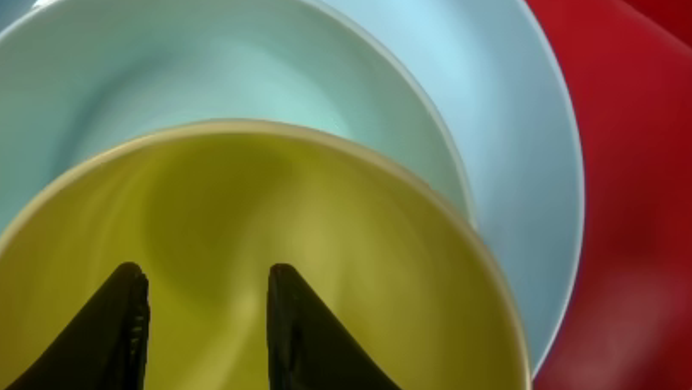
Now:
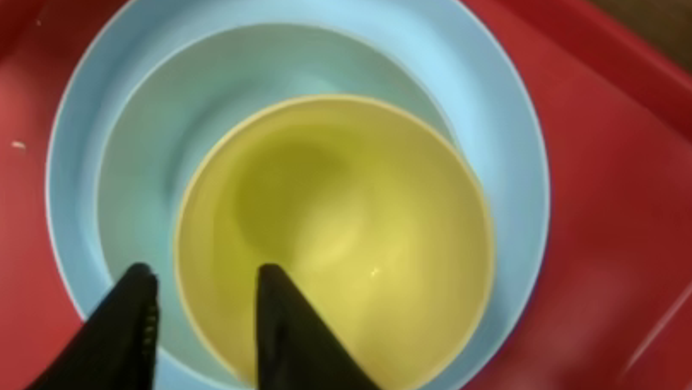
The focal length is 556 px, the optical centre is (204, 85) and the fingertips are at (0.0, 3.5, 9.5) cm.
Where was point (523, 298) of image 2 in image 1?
[549, 339]
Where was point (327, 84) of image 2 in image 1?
[256, 57]
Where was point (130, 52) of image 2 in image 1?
out of view
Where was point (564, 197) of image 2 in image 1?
[599, 185]
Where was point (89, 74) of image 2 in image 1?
out of view
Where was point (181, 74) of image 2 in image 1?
[49, 45]
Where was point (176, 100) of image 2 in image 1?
[50, 82]
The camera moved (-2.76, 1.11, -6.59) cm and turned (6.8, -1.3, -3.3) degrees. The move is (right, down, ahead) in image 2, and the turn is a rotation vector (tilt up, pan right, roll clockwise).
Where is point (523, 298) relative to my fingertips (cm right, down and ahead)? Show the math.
Same point in image 1: (549, 339)
Lens distortion: small
With the camera's turn undone = (549, 339) rotated by (-6.8, 1.3, 3.3) degrees = (573, 451)
Disparity in y = 451 - 298 = 153 px
Pixels from centre = 451 - 85 = 366 px
Depth = (focal length * move down - pixels from centre * move ahead) / disparity = (556 * 1.11 - 366 * (-6.59)) / 153 = (617.16 - (-2411.94)) / 153 = 3029.1 / 153 = 19.8 cm
Right of the camera: about 11.5 cm
Down from the camera: about 7.7 cm
From the fingertips = (right, down, depth) - fingertips = (11.5, 7.7, 19.8) - (0.0, 3.5, 9.5) = (11.5, 4.2, 10.3) cm
Between the fingers? no
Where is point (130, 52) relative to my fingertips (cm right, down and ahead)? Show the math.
Same point in image 1: out of view, so can't triangulate
Depth: about 22.3 cm
Right of the camera = (x - centre x) * depth / focal length = (130 - 204) * 22.3 / 556 = -3.0 cm
Down from the camera = (y - centre y) * depth / focal length = (52 - 85) * 22.3 / 556 = -1.3 cm
From the fingertips = (right, down, depth) - fingertips = (-3.0, -1.3, 22.3) - (0.0, 3.5, 9.5) = (-3.0, -4.8, 12.8) cm
Between the fingers? no
